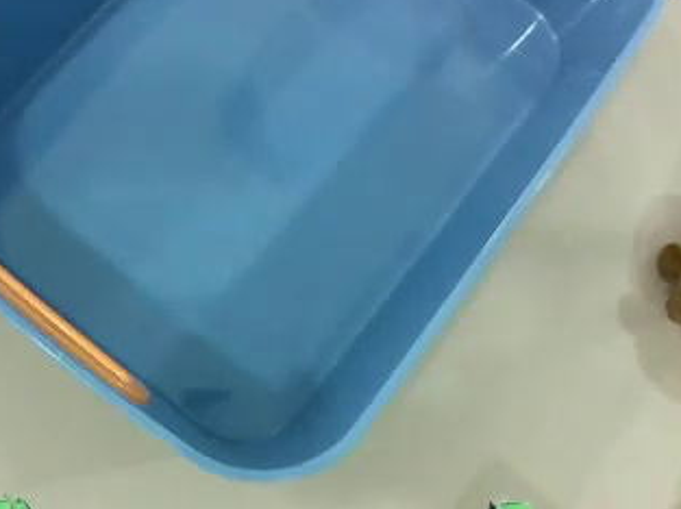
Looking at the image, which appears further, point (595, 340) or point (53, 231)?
point (595, 340)

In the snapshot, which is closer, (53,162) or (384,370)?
(384,370)

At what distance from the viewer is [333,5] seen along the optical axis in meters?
0.360

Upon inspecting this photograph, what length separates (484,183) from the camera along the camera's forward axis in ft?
1.109

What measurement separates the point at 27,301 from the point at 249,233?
104 mm

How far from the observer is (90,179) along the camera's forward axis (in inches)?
12.72

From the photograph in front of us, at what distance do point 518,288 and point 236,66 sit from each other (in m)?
0.162

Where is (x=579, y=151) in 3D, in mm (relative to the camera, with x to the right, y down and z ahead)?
(119, -52, 379)

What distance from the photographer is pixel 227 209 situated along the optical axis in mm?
332

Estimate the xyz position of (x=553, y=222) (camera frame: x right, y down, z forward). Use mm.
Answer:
(102, -16, 368)

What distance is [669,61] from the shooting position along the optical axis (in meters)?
0.403

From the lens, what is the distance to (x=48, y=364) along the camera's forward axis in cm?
31.1

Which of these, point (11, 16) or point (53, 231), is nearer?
point (11, 16)

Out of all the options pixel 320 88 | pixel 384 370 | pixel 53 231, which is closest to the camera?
pixel 384 370

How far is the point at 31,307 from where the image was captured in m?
0.257

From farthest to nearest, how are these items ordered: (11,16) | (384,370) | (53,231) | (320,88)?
1. (320,88)
2. (53,231)
3. (11,16)
4. (384,370)

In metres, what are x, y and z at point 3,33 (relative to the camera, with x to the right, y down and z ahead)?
(-0.130, -0.089, 0.283)

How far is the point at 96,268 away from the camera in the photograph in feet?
1.040

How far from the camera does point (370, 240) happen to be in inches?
13.38

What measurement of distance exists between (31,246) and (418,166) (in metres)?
0.172

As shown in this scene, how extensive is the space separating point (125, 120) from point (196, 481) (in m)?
0.158

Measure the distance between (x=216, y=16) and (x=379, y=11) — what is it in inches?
3.02
